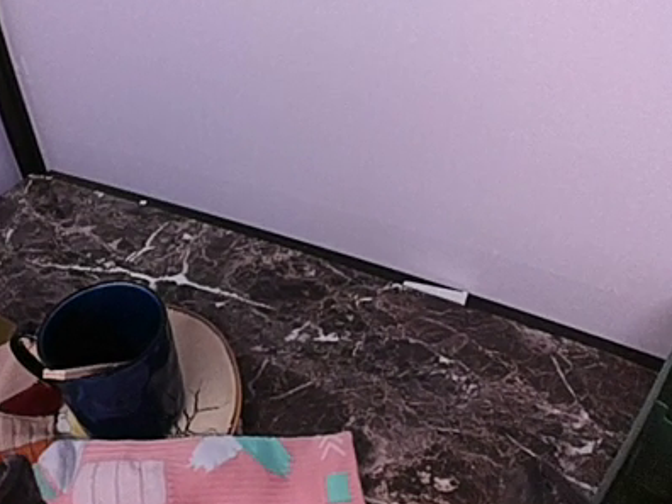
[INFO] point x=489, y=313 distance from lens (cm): 48.7
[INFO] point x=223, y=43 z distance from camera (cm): 49.9
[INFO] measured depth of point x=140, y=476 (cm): 31.8
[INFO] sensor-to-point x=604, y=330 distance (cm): 46.4
